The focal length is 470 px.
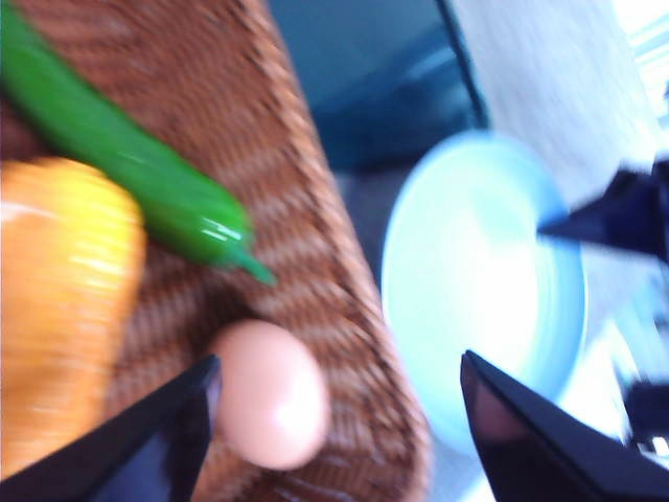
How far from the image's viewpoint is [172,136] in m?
0.222

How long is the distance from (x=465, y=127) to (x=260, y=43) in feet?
0.795

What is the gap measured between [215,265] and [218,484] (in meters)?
0.095

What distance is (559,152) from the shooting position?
53.0 centimetres

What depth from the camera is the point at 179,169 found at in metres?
0.185

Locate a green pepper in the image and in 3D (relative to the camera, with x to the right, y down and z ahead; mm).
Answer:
(136, 178), at (-78, -27, 176)

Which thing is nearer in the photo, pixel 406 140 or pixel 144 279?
pixel 144 279

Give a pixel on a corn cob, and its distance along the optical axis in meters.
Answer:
(63, 303), 0.137 meters

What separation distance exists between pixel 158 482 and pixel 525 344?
1.061ft

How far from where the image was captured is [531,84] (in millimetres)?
523

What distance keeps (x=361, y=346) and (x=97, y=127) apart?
0.442 feet

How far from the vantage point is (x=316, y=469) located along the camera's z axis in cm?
21.7

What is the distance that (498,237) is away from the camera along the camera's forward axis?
0.369 metres

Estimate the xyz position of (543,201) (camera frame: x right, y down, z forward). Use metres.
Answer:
(0.151, -0.038, 0.368)

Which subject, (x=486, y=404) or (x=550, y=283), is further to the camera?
(x=550, y=283)

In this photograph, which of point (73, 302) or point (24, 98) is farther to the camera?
point (24, 98)

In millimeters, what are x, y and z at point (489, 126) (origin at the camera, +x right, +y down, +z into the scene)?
(127, -111, 426)

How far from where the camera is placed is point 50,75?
16.9cm

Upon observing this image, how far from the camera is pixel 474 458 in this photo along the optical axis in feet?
1.035
